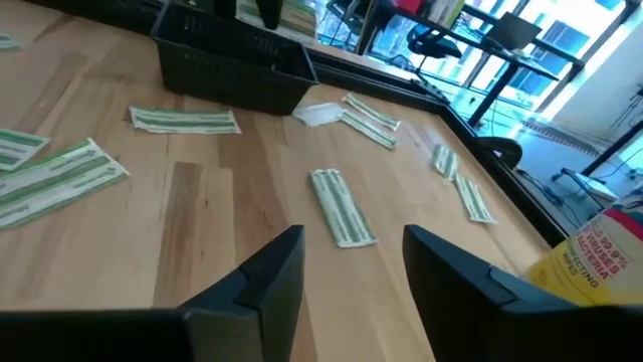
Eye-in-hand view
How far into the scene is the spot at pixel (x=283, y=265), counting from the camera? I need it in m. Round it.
Estimated at 0.07 m.
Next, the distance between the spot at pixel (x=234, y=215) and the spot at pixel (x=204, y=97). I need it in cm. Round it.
I'd say 15 cm.
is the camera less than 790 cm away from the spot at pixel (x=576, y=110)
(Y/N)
Y.
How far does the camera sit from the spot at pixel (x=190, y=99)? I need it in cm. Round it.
32 cm.
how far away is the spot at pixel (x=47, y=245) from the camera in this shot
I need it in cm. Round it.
The spot at pixel (x=47, y=245) sits about 17 cm away.
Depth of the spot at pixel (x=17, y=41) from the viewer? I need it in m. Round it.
0.28 m, roughly.
